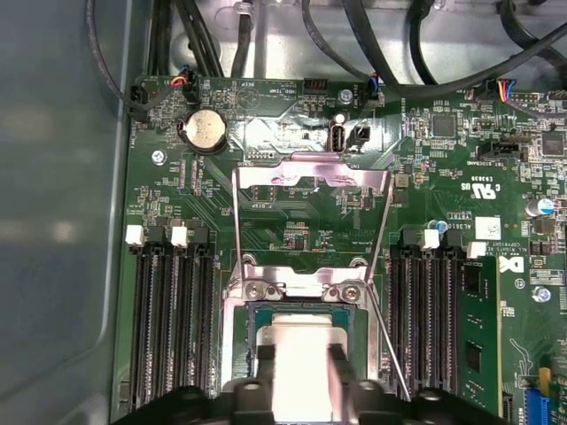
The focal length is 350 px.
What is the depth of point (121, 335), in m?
0.169
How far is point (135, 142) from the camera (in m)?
0.179
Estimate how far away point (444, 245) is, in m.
0.161
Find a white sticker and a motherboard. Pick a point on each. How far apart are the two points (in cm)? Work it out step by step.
White sticker: at (487, 226), depth ≈ 17.8 cm
Motherboard: at (347, 207), depth ≈ 17.8 cm
Offset across the image ≈ 7.2 cm
Depth offset = 17.8 − 17.8 = 0.0 cm
Total distance = √(offset across the image² + depth offset²) = √(7.2² + 0.0²) = 7.2 cm
